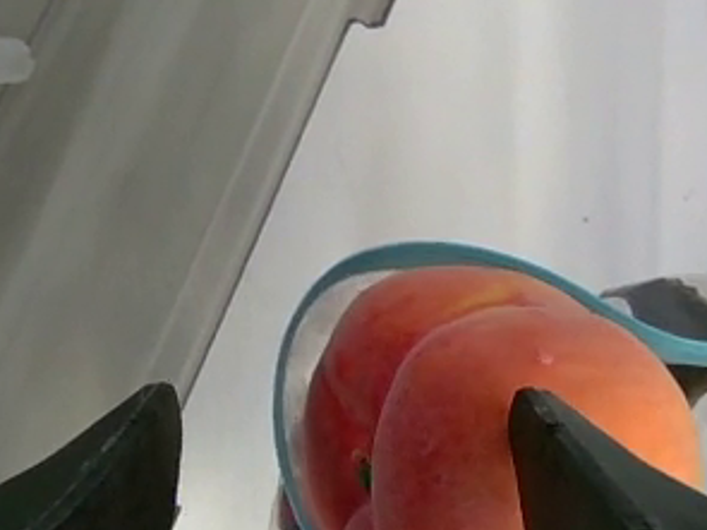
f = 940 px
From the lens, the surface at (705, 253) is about 73.3 cm away.
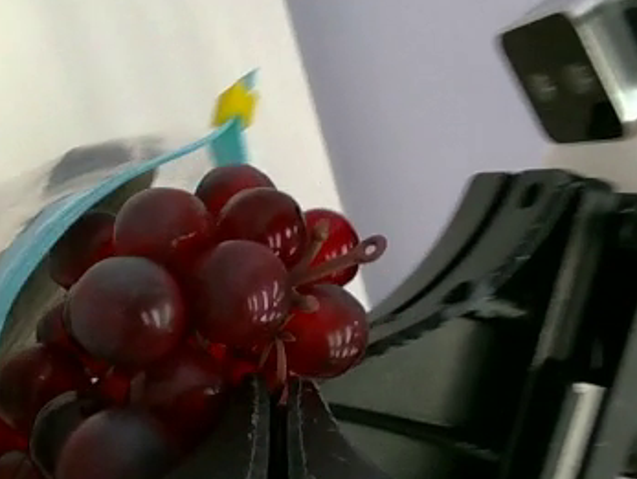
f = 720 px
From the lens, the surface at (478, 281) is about 18.7 cm away.
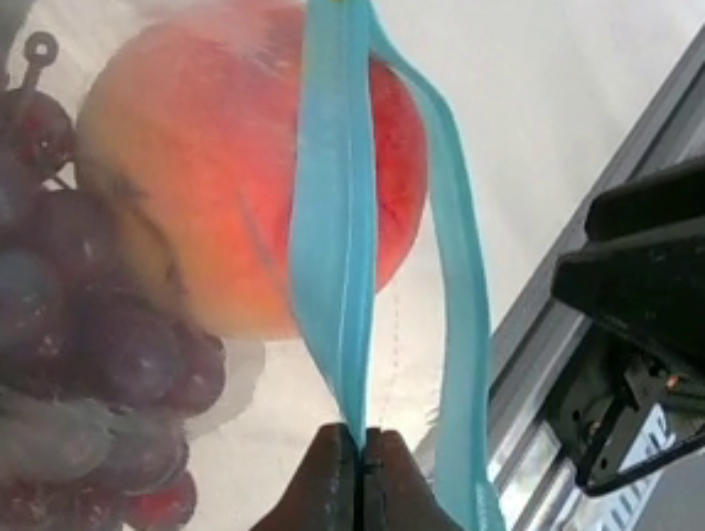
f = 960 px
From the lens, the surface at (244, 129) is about 18.4 cm away.
